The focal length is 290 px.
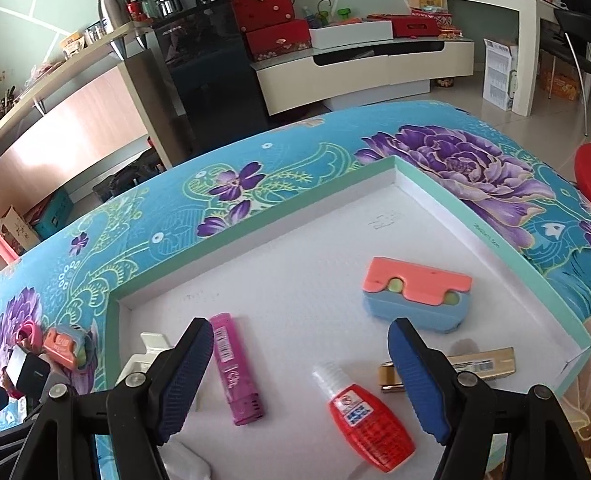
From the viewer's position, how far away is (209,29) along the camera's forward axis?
2.781ft

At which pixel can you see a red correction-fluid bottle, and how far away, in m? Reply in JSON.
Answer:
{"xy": [368, 426], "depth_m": 0.117}

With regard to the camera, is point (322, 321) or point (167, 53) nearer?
point (322, 321)

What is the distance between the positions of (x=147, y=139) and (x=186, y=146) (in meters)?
0.239

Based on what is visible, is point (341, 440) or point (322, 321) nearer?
point (341, 440)

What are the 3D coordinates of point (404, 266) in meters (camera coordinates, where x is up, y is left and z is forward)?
(-0.017, -0.071, 0.176)

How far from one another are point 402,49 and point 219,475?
5.332 ft

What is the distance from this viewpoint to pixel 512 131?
1.040 meters

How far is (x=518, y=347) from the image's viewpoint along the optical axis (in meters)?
0.134

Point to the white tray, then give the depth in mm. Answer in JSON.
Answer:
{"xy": [512, 257], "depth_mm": 154}

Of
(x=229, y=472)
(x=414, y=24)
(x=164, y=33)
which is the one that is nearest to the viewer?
(x=229, y=472)

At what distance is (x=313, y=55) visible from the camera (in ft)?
3.536

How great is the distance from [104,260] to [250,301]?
0.683ft

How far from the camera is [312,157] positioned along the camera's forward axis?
31.4 cm

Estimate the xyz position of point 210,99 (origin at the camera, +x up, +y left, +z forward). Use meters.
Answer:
(0.591, 0.359, 1.064)

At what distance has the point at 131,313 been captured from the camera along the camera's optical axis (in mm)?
226

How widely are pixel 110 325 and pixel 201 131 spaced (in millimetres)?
1131

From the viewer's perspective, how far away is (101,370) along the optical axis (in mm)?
195

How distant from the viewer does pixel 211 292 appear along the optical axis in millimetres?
223
